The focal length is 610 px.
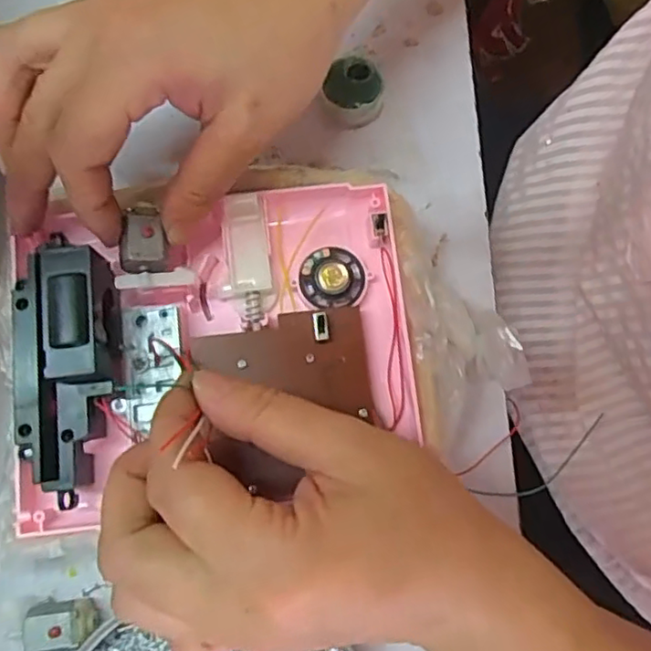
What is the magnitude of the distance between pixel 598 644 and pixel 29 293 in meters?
0.240

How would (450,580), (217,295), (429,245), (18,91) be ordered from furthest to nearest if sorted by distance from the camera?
(429,245) > (217,295) > (18,91) > (450,580)

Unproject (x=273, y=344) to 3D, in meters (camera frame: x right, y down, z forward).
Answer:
(-0.022, 0.008, 0.259)

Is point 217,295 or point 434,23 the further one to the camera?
point 434,23

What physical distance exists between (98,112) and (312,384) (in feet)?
0.427

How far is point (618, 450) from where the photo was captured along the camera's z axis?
31.8cm

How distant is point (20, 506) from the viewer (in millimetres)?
241

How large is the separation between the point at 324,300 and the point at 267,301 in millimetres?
26

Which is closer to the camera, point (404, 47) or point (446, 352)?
point (446, 352)

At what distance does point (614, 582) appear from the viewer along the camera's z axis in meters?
0.346

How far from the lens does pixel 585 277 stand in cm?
30.2

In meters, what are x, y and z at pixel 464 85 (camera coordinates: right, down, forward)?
(0.074, -0.128, 0.327)

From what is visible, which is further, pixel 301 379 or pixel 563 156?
pixel 563 156

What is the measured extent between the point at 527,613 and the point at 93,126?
21.1 centimetres

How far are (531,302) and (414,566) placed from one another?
0.660ft

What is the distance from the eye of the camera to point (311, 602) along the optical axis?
169 millimetres

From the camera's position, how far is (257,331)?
0.851 feet

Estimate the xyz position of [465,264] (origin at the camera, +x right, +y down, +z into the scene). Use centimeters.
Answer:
(7.0, -3.1, 30.9)

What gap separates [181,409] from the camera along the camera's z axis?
199 mm

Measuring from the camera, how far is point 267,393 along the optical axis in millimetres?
203

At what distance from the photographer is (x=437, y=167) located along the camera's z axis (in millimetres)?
319

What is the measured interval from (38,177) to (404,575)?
19.1 cm

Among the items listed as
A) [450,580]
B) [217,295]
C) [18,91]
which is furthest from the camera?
[217,295]
